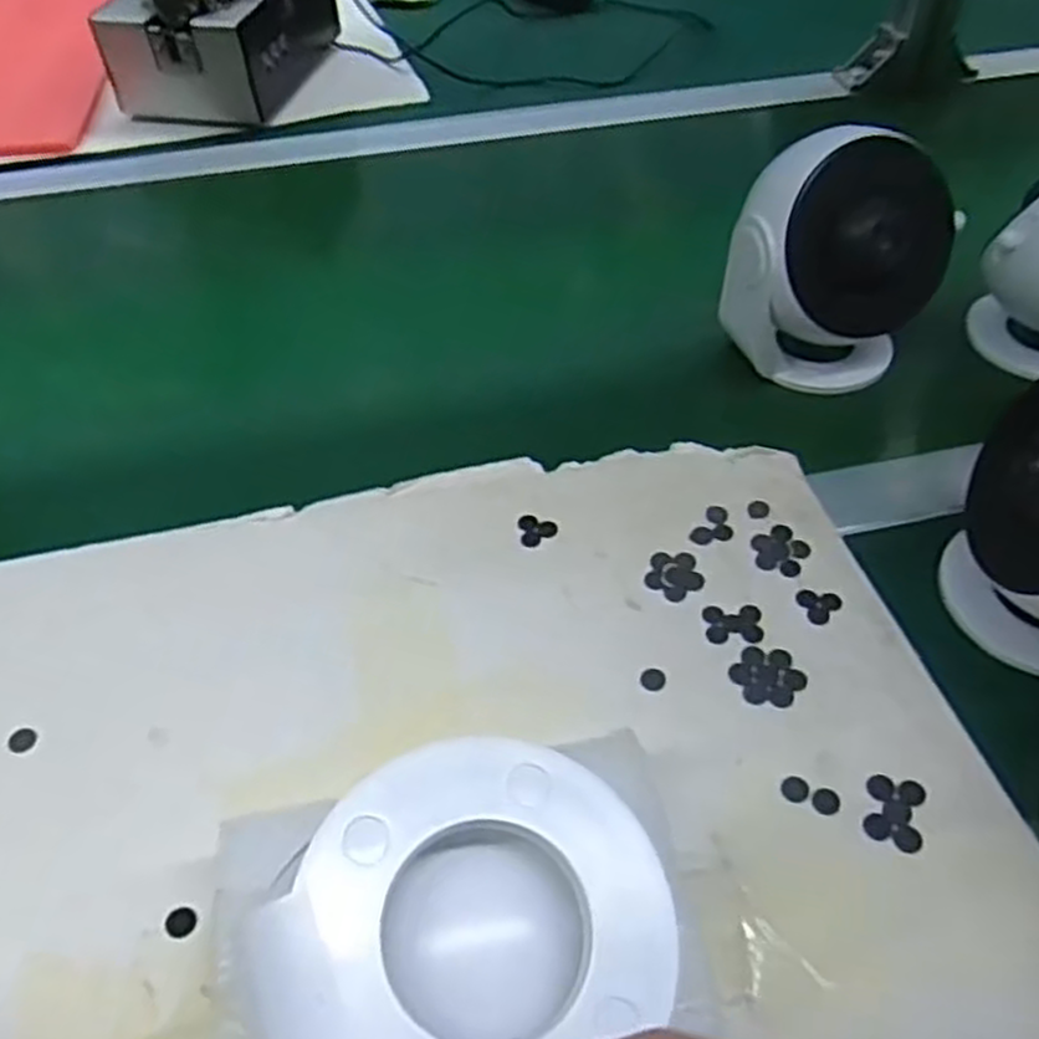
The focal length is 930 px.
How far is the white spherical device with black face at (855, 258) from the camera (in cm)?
50.4
